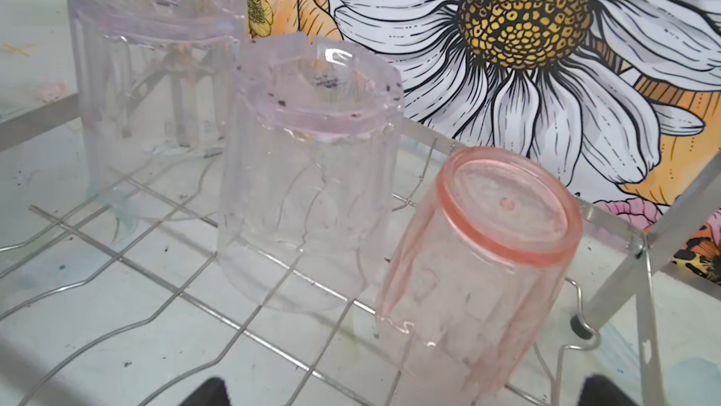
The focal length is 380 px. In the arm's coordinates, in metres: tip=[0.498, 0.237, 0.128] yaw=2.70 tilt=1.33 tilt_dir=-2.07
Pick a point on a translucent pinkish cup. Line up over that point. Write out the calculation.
Translucent pinkish cup: pixel (486, 250)
Going straight down, the gripper lands: below the image
Error right in the image ≈ 0.027 m
Error up in the image ≈ 0.041 m
Image right, in the arm's axes = (cos(yaw), sin(yaw)) = (cos(2.70), sin(2.70)) = (-0.904, 0.427)
Image up, in the arm's axes = (-sin(yaw), cos(yaw)) = (-0.427, -0.904)
Move = error right × image right + error up × image up = 0.027 × (-0.904, 0.427) + 0.041 × (-0.427, -0.904) = (-0.042, -0.026) m
New position = tip + move = (0.498, 0.237) + (-0.042, -0.026) = (0.456, 0.211) m
Distance to move = √((-0.042)² + (-0.026)²) = 0.049 m
Lined up before the move (within 0.02 m)? 0.049 ≥ 0.02, so no
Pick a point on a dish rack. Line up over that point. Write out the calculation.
Dish rack: pixel (58, 348)
Going straight down, the gripper lands: below the image
Error right in the image ≈ -0.147 m
Error up in the image ≈ 0.056 m
Image right, in the arm's axes = (cos(yaw), sin(yaw)) = (cos(2.70), sin(2.70)) = (-0.904, 0.427)
Image up, in the arm's axes = (-sin(yaw), cos(yaw)) = (-0.427, -0.904)
Move = error right × image right + error up × image up = -0.147 × (-0.904, 0.427) + 0.056 × (-0.427, -0.904) = (0.109, -0.113) m
New position = tip + move = (0.498, 0.237) + (0.109, -0.113) = (0.607, 0.124) m
Distance to move = √(0.109² + (-0.113)²) = 0.157 m
Lined up before the move (within 0.02 m)? 0.157 ≥ 0.02, so no
